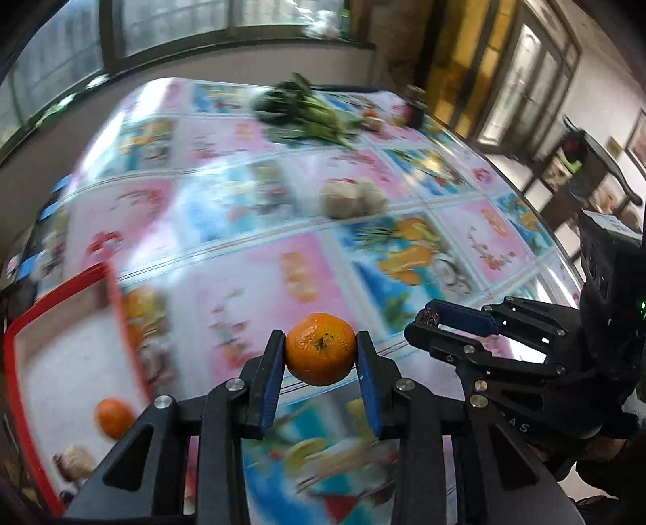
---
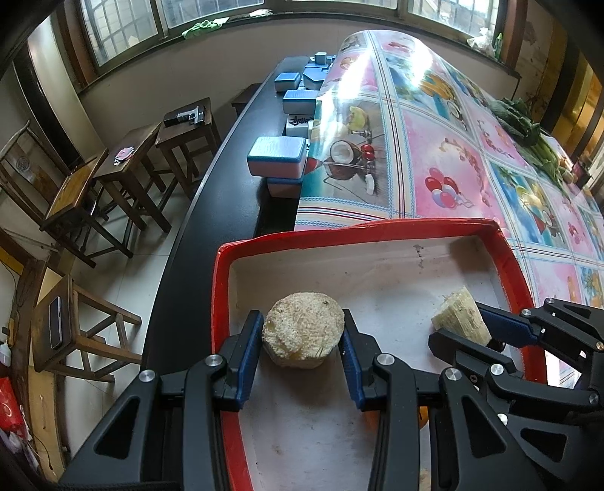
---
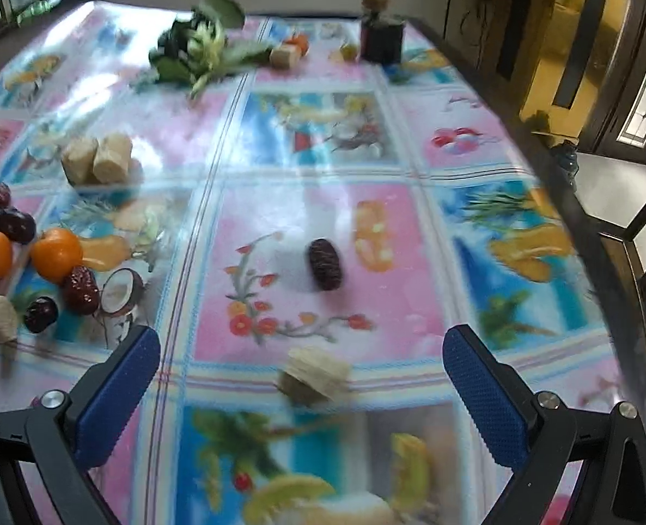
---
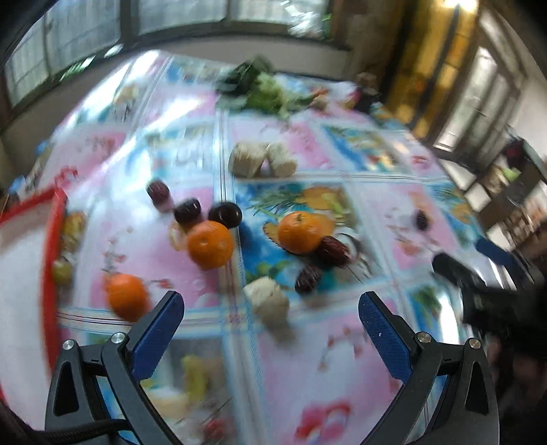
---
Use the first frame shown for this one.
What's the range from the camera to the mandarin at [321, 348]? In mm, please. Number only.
104
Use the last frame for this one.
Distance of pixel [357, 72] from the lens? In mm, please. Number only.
1063
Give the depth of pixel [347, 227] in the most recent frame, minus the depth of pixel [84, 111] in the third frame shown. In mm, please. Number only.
-88
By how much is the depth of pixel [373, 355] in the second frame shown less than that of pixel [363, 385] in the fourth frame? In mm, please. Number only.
40
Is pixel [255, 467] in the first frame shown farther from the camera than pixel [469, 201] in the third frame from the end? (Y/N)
N
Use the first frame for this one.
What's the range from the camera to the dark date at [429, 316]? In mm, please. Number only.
162
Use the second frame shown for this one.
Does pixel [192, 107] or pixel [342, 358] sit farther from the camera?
pixel [192, 107]
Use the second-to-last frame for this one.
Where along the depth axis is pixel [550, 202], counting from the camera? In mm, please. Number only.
214
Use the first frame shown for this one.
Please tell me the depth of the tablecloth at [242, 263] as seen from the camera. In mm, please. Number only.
225
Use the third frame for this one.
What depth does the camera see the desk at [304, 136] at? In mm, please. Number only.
259
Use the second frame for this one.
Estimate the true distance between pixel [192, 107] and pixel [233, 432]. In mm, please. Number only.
1197
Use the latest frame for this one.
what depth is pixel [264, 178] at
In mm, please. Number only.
230
